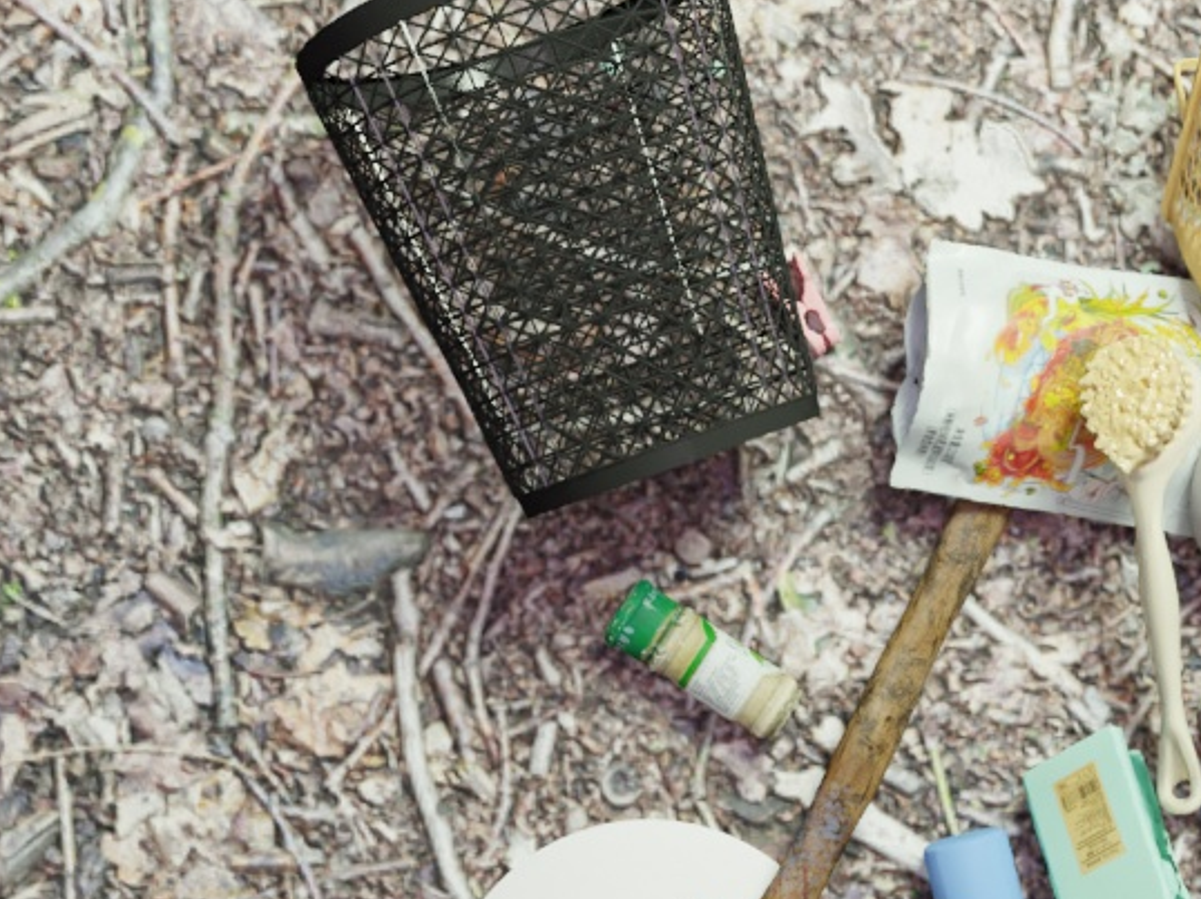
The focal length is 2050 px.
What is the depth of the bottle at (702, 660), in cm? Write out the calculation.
Edges: (618, 605), (787, 717)
Real size ≈ 11.1 cm
Apparent size = √((787 − 618)² + (717 − 605)²) = 203 px
Depth = focal length × real size ÷ apparent size = 2050 × 11.1 ÷ 203 = 112.1 cm
